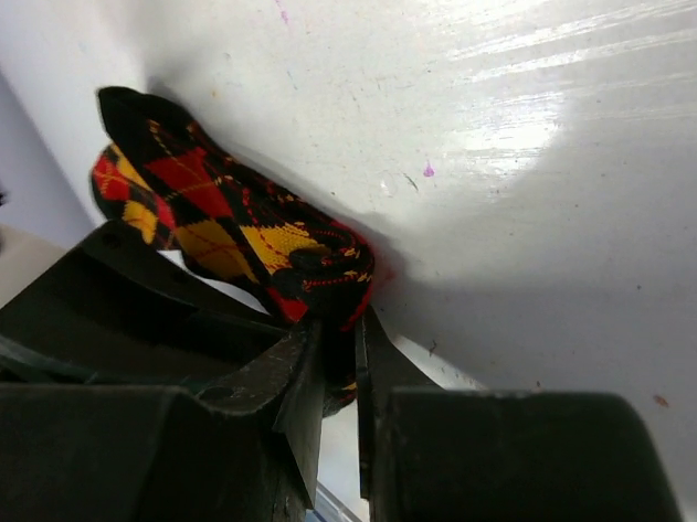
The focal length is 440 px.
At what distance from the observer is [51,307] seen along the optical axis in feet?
0.526

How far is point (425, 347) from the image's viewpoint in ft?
0.456

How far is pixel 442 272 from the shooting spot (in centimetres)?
11.4

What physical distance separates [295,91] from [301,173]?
1.10 inches

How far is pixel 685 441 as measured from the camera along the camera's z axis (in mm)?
85

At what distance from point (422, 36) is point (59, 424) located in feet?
0.273

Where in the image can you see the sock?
(239, 228)

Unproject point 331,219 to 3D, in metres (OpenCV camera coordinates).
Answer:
(-0.005, -0.013, 0.140)

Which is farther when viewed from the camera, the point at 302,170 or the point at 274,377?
the point at 302,170

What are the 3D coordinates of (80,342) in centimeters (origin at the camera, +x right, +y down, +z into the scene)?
(-9.6, 2.9, 15.6)

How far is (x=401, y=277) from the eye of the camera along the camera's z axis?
129mm

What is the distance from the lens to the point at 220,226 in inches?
7.32

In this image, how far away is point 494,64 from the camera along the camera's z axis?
7.5 cm

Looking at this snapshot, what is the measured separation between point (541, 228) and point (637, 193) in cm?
1.9

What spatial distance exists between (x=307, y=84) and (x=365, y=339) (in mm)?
69

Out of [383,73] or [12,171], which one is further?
[12,171]

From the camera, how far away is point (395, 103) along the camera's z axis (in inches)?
3.80

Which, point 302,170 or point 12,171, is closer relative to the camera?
point 302,170
